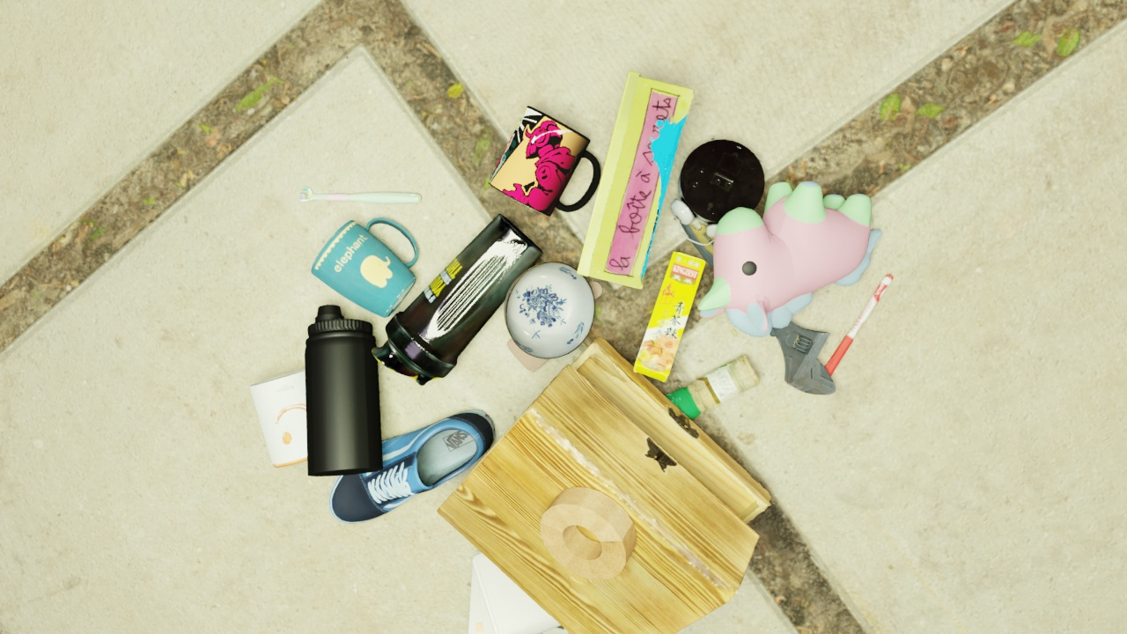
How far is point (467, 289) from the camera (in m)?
0.91
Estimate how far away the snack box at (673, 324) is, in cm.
92.4
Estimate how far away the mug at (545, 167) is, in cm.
93.2
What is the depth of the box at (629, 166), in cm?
89.6
